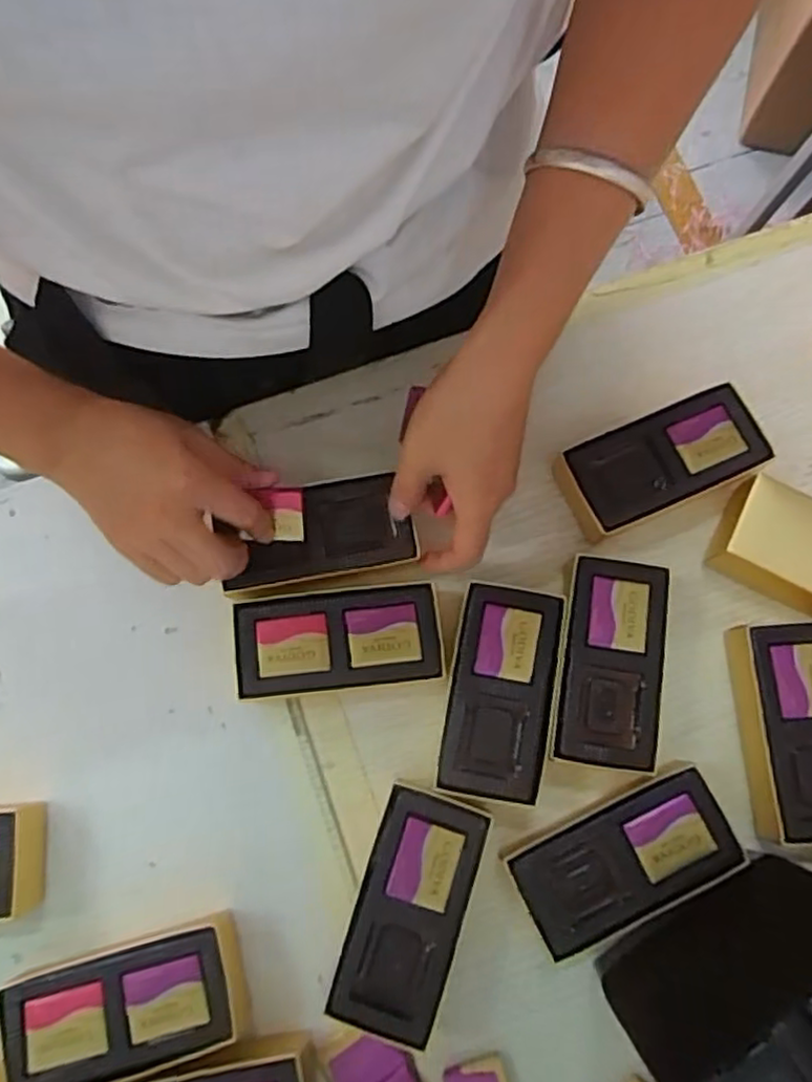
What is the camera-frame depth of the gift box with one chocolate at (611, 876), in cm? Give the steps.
Opposite edges: (528, 913), (722, 810)
Actual size across the view ~ 11.6 cm
Apparent size = sqrt((722 - 528)**2 + (913 - 810)**2) = 220 px
Focal length ~ 710 px
Depth = focal length * actual size / apparent size = 710 * 11.6 / 220 = 37.4 cm
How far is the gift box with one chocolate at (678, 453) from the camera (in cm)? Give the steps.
Opposite edges: (566, 501), (753, 417)
Actual size across the view ~ 12.4 cm
Apparent size = sqrt((753 - 566)**2 + (501 - 417)**2) = 205 px
Depth = focal length * actual size / apparent size = 710 * 12.4 / 205 = 42.9 cm
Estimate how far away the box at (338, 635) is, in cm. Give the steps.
Opposite edges: (235, 654), (441, 631)
Actual size across the view ~ 11.9 cm
Apparent size = sqrt((441 - 235)**2 + (654 - 631)**2) = 207 px
Depth = focal length * actual size / apparent size = 710 * 11.9 / 207 = 40.8 cm
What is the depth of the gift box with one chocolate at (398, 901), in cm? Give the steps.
Opposite edges: (444, 797), (374, 1035)
Actual size across the view ~ 13.0 cm
Apparent size = sqrt((444 - 374)**2 + (1035 - 797)**2) = 248 px
Depth = focal length * actual size / apparent size = 710 * 13.0 / 248 = 37.2 cm
